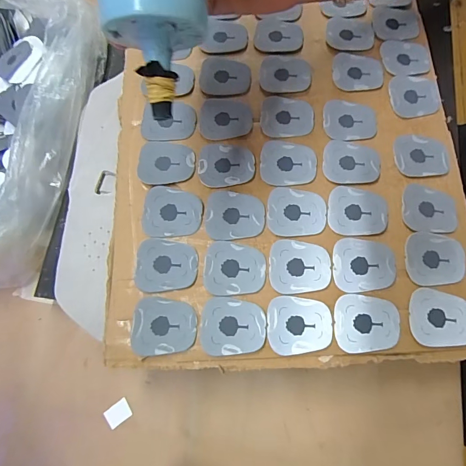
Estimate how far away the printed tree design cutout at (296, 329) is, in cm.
21.2
